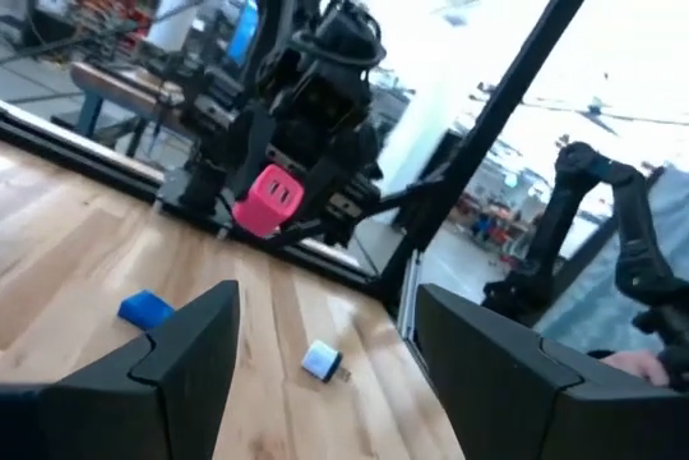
Which side of the pink charger block at <269, 205> would I tap, left or right as seen in the image, to move it closer to the blue block at <146, 311>?
Answer: right
If this photo were mirrored top-to-bottom, would the blue block at <146, 311> appear on the right or left of the pink charger block at <269, 205>?
Answer: left
